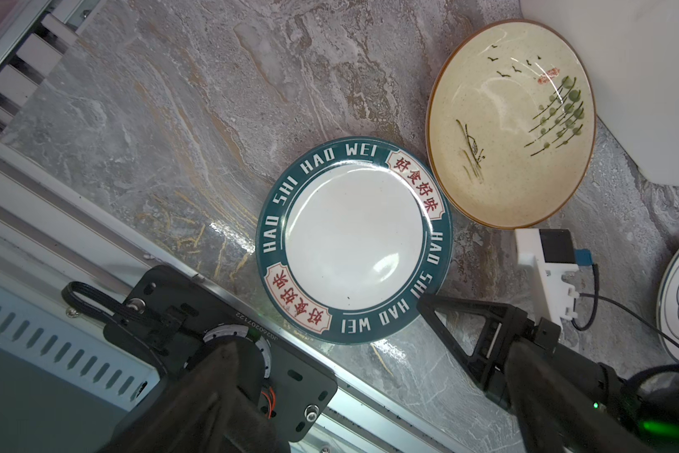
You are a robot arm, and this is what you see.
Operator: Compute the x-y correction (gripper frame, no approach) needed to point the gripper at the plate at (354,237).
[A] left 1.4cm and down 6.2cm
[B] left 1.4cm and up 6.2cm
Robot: [A]
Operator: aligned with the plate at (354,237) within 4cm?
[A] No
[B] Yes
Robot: [A]
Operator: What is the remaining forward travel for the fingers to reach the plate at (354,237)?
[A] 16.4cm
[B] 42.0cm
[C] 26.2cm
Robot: [A]
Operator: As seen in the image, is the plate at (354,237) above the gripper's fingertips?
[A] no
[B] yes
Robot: [B]
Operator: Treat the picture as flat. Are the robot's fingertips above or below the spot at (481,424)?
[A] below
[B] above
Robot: [B]
